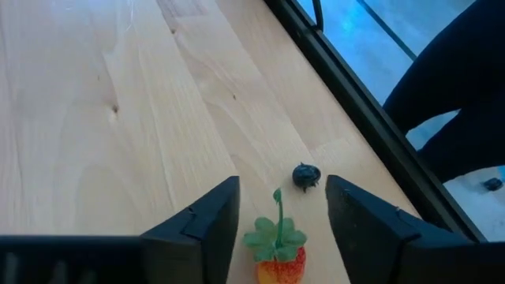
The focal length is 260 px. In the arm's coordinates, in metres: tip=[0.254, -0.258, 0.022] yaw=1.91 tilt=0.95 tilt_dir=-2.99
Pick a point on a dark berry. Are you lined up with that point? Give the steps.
Dark berry: at (304, 175)
Going straight down, the gripper lands at: (261, 210)
Offset right in the picture ≈ 0.022 m
Offset up in the picture ≈ 0.019 m
Picture right, in the arm's axes = (cos(yaw), sin(yaw)) = (cos(1.91), sin(1.91)) = (-0.333, 0.943)
Picture up, in the arm's axes = (-sin(yaw), cos(yaw)) = (-0.943, -0.333)
Move = offset right × picture right + offset up × picture up = 0.022 × (-0.333, 0.943) + 0.019 × (-0.943, -0.333) = (-0.025, 0.014) m
Goal = tip + move = (0.254, -0.258) + (-0.025, 0.014) = (0.229, -0.244) m
Distance to move = √((-0.025)² + 0.014²) = 0.029 m
Lined up (within 0.02 m)? 0.029 ≥ 0.02, so no
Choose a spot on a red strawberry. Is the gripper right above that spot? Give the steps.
Red strawberry: at (275, 252)
Going straight down, the gripper lands at: (261, 210)
Offset right in the picture ≈ 0.001 m
Offset up in the picture ≈ -0.023 m
Picture right, in the arm's axes = (cos(yaw), sin(yaw)) = (cos(1.91), sin(1.91)) = (-0.333, 0.943)
Picture up, in the arm's axes = (-sin(yaw), cos(yaw)) = (-0.943, -0.333)
Move = offset right × picture right + offset up × picture up = 0.001 × (-0.333, 0.943) + (-0.023) × (-0.943, -0.333) = (0.021, 0.009) m
Goal = tip + move = (0.254, -0.258) + (0.021, 0.009) = (0.275, -0.249) m
Distance to move = √(0.021² + 0.009²) = 0.023 m
Lined up (within 0.02 m)? 0.023 ≥ 0.02, so no
